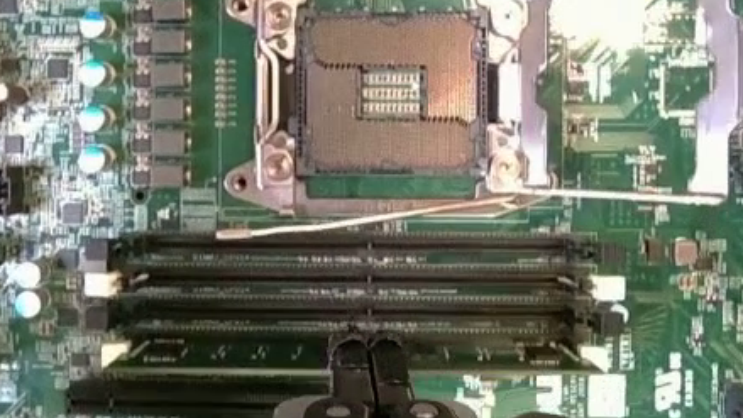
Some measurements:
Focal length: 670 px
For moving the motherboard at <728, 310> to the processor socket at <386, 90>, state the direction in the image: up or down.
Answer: up
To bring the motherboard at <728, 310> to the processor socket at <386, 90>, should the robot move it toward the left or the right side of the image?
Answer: left
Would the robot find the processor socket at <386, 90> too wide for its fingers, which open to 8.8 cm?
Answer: no
